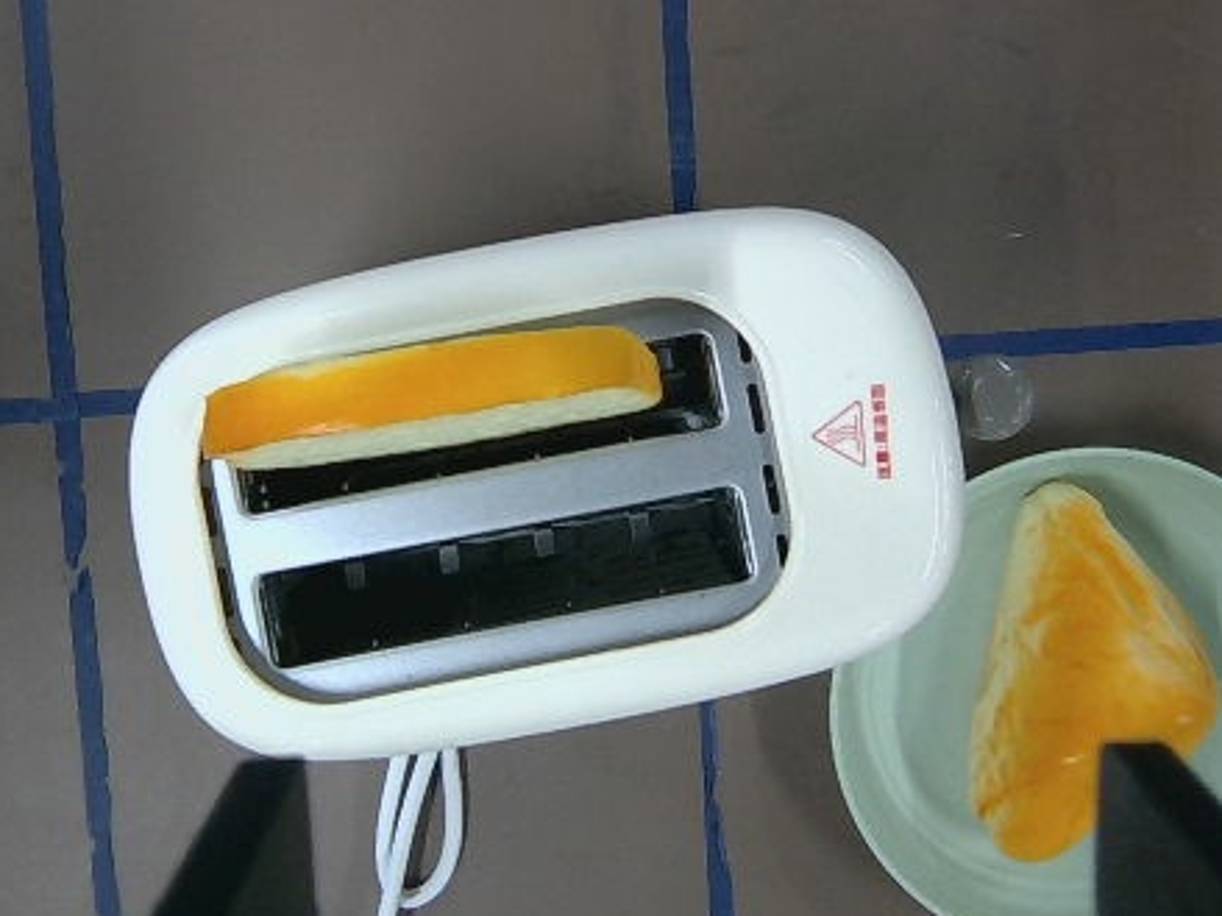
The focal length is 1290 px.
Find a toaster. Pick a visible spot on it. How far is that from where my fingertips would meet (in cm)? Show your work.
Where the fingertips would meet: at (693, 775), depth ≈ 16.0 cm
Toaster: at (733, 538), depth ≈ 35.0 cm
Ahead = object depth − fingertip depth = 35.0 − 16.0 = 19.0 cm
Right of the fingertips ≈ 2.5 cm
Down from the fingertips ≈ 0.4 cm
Straight-line distance = √(ahead² + right² + down²) = √(19.0² + 2.5² + 0.4²) = 19.2 cm
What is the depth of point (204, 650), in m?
0.338
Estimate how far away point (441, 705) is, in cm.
33.9
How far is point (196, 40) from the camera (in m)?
0.493
